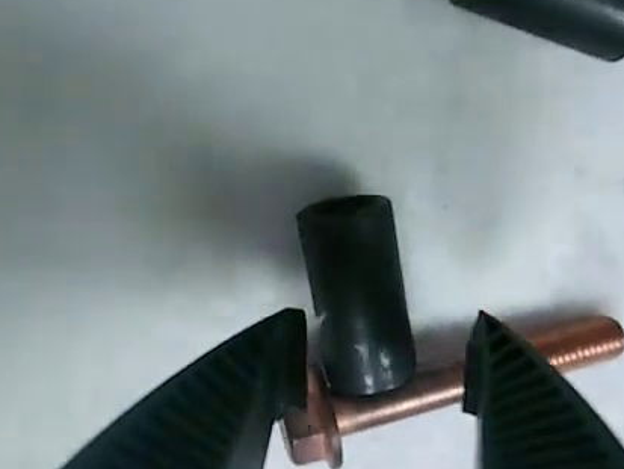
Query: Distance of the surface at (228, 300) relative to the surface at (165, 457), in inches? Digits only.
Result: 2.0
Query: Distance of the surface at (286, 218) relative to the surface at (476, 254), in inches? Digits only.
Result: 1.6
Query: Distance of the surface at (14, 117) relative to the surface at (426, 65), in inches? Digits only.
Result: 3.0
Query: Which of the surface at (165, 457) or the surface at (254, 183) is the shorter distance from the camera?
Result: surface at (165, 457)
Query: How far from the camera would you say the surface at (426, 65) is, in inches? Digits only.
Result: 5.1
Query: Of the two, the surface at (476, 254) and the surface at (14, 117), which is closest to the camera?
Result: surface at (14, 117)
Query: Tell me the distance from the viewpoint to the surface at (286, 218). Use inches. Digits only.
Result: 5.3
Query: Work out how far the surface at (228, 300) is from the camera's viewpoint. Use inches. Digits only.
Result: 5.4
